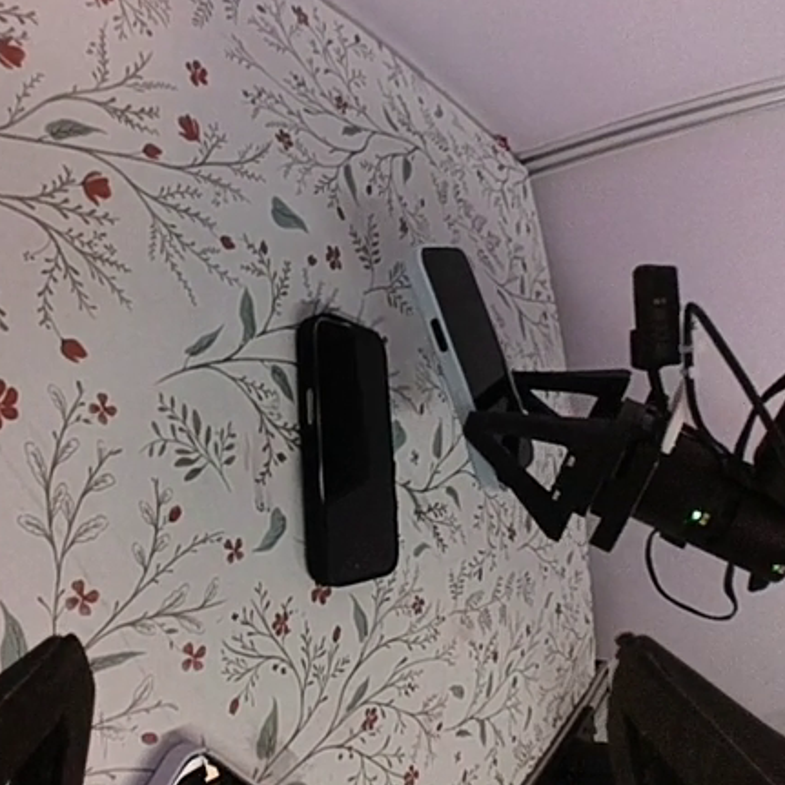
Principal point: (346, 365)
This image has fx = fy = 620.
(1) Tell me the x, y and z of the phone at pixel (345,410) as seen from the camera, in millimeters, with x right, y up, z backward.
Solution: (0, -26, -348)
